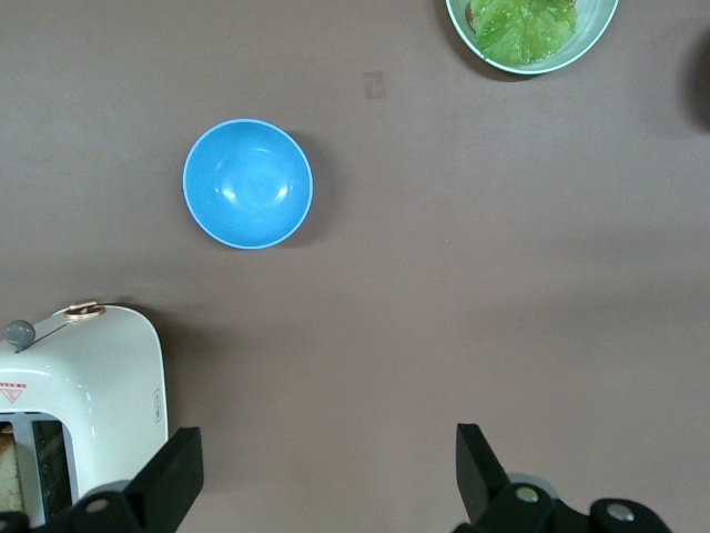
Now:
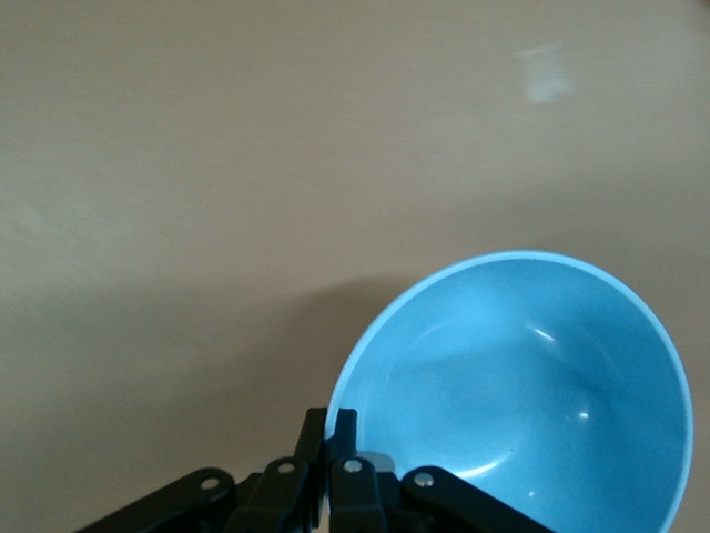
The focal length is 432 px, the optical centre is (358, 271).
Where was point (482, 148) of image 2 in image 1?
[337, 113]
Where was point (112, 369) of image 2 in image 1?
[138, 192]
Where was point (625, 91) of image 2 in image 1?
[416, 97]
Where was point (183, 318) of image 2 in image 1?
[176, 173]
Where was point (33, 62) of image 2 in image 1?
[122, 34]
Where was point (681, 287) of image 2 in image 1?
[435, 205]
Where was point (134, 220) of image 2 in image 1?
[159, 120]
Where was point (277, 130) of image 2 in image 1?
[235, 87]
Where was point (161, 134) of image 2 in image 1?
[178, 80]
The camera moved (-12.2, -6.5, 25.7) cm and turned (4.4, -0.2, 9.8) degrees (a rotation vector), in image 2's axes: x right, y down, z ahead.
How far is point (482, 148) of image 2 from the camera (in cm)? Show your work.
Same point in image 1: (337, 113)
Lens distortion: small
With the camera's turn undone = (337, 113) rotated by (-4.4, 0.2, -9.8) degrees = (316, 155)
Disparity in x = 316 - 482 = -166 px
Pixels from centre = 316 - 358 = -42 px
Depth = (focal length · move right - pixels from centre · move ahead) / disparity = (432 · (-12.2) - (-42) · 25.7) / (-166) = (-5270.4 - (-1079.4)) / (-166) = -4191 / (-166) = 25.2 cm
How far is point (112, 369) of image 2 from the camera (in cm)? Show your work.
Same point in image 1: (138, 192)
Lens distortion: small
With the camera's turn undone = (138, 192) rotated by (-4.4, 0.2, -9.8) degrees = (134, 264)
Disparity in y = 264 - 369 = -105 px
Pixels from centre = 264 - 271 = -7 px
Depth = (focal length · move down - pixels from centre · move ahead) / disparity = (432 · (-6.5) - (-7) · 25.7) / (-105) = (-2808 - (-179.9)) / (-105) = -2628.1 / (-105) = 25.0 cm
